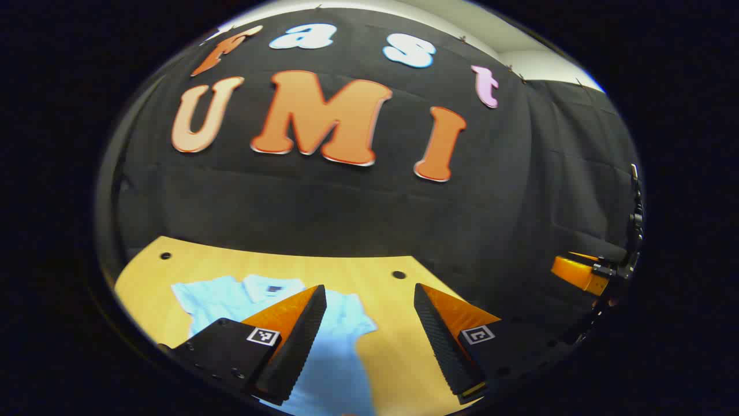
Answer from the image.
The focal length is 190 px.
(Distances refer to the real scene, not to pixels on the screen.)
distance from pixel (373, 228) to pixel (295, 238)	10.9 in.
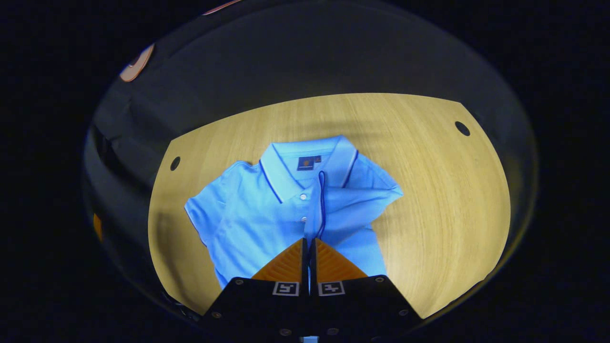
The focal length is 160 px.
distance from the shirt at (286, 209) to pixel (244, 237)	3.5 in.
